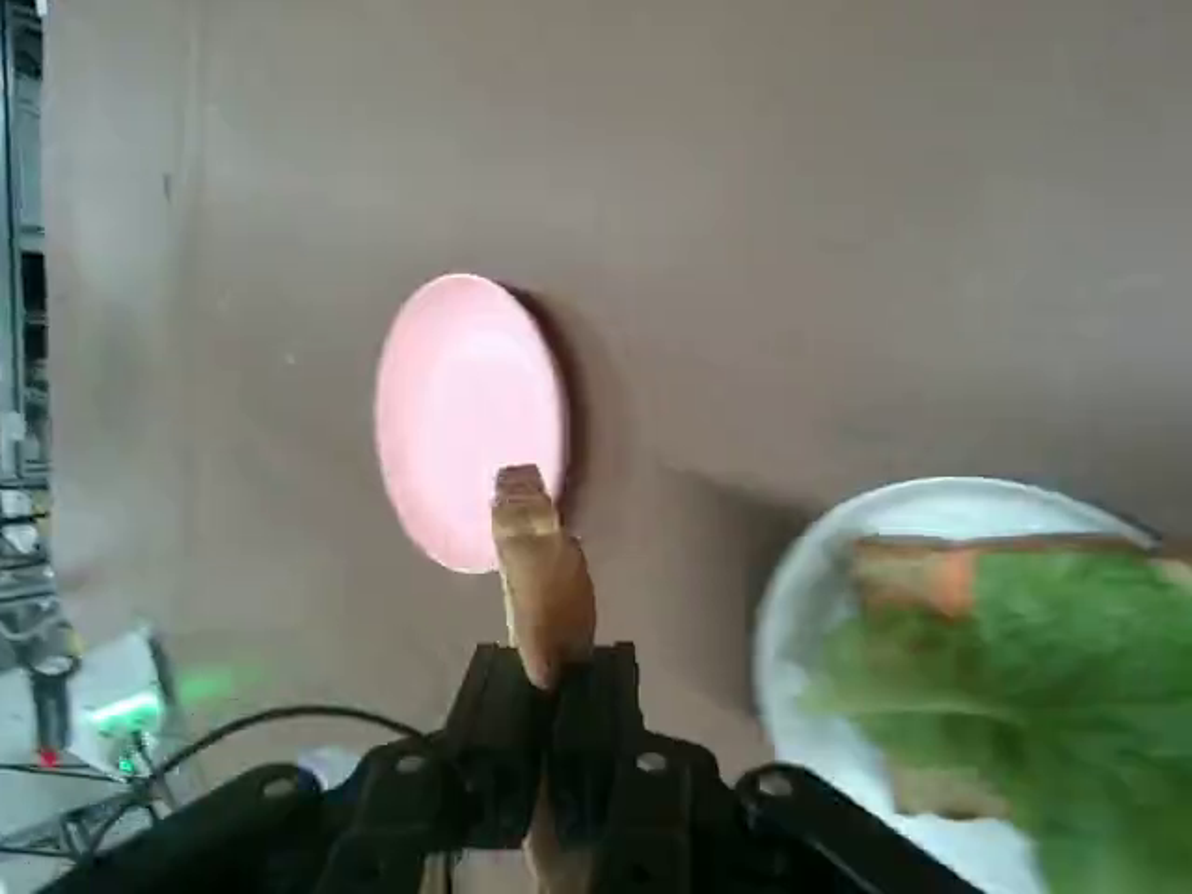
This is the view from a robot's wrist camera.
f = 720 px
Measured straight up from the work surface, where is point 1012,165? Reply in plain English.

It's 0mm up.

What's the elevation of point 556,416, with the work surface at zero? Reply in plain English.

Its height is 19mm.

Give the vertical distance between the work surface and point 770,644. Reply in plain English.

It's 22mm up.

